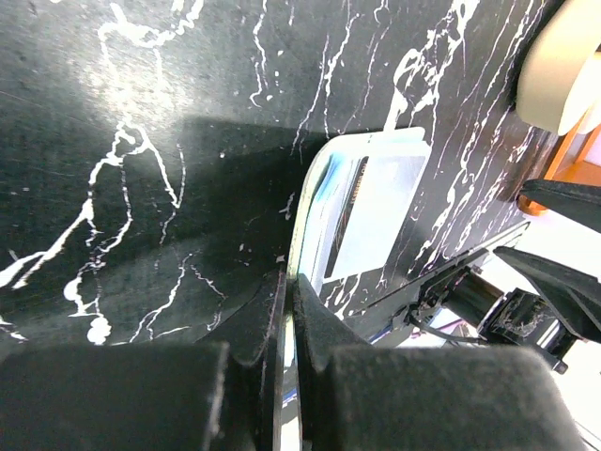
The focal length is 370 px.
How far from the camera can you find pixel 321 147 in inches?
7.18

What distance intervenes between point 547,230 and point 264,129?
2.343 ft

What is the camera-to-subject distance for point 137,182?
127 mm

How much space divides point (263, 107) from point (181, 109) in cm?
3.5

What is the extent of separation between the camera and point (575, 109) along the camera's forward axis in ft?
1.000

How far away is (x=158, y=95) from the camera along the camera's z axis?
0.116 m

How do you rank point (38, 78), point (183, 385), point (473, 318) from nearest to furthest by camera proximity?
point (183, 385) < point (38, 78) < point (473, 318)

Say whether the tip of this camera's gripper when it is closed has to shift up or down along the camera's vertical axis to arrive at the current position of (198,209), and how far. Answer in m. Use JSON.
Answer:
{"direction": "up", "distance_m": 0.026}

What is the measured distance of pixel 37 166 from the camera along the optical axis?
103 mm

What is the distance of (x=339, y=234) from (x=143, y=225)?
0.353 feet

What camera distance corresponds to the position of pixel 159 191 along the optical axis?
5.26 inches

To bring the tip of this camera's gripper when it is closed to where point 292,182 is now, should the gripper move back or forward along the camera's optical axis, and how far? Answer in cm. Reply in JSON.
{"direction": "forward", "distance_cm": 3.2}

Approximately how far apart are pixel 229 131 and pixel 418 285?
13.94 inches

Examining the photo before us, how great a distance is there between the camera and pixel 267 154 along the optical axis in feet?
0.527

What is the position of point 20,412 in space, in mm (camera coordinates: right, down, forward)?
(-23, 15, 30)

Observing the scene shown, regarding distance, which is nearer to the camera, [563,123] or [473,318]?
[563,123]

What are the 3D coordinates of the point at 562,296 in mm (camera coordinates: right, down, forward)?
(158, 40, 214)

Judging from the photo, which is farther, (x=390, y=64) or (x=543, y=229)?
(x=543, y=229)

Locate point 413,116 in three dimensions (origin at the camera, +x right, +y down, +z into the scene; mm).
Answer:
(73, -69, 225)

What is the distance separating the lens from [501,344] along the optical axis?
43.5 centimetres

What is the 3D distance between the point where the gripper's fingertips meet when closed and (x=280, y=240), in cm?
5.2

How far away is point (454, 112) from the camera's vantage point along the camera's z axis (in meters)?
0.259

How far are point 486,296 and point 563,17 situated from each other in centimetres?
31.8

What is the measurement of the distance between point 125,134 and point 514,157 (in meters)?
0.435

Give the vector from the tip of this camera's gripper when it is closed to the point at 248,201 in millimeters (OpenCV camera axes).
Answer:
(-19, -31, 18)

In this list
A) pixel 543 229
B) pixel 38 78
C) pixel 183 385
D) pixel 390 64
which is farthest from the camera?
pixel 543 229

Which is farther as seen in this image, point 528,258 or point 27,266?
point 528,258
